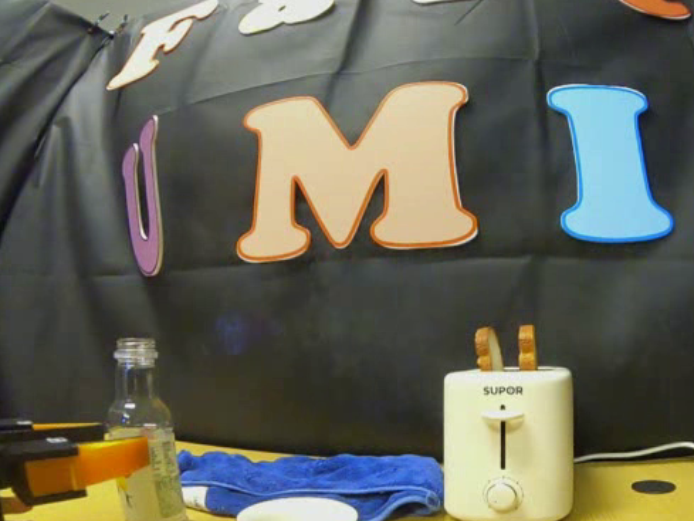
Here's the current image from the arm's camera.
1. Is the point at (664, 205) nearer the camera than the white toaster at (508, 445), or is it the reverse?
the white toaster at (508, 445)
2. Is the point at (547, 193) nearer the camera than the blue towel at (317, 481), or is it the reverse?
the blue towel at (317, 481)
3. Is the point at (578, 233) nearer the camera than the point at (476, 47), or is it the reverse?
the point at (578, 233)
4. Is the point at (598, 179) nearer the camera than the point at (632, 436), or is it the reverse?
the point at (632, 436)
